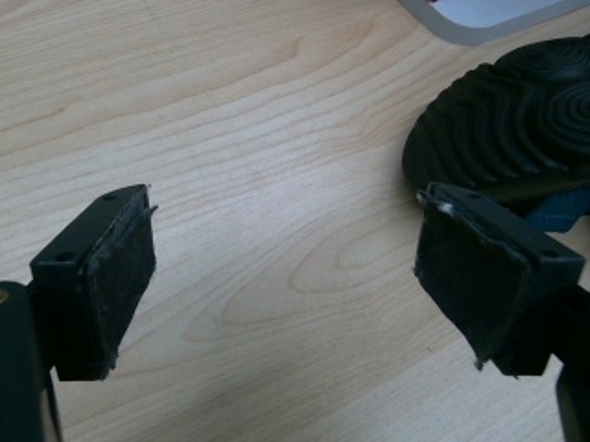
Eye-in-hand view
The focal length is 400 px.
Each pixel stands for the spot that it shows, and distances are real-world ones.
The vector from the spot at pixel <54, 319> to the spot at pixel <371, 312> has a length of twelve centimetres.
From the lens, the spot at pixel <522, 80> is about fifteen centimetres away.
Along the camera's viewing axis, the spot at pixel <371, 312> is sixteen centimetres out.
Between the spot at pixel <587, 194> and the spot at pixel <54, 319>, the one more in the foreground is the spot at pixel <54, 319>.
